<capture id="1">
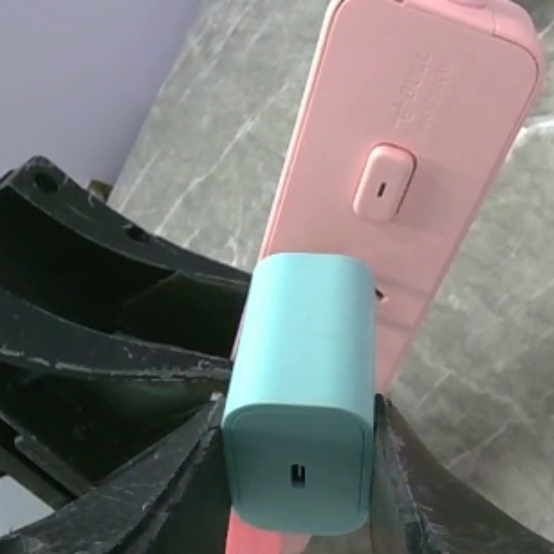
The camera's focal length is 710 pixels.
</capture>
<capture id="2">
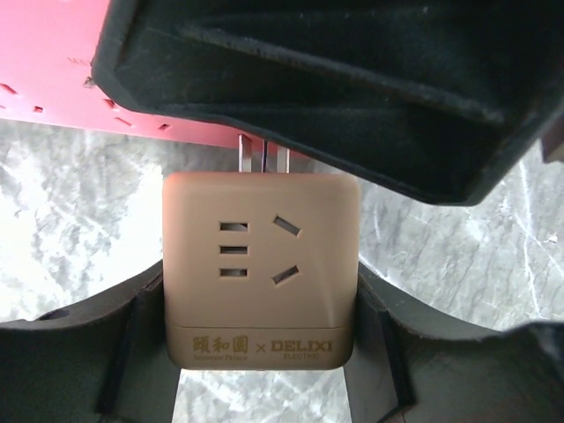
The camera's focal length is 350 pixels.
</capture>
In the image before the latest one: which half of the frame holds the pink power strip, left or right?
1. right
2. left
1.

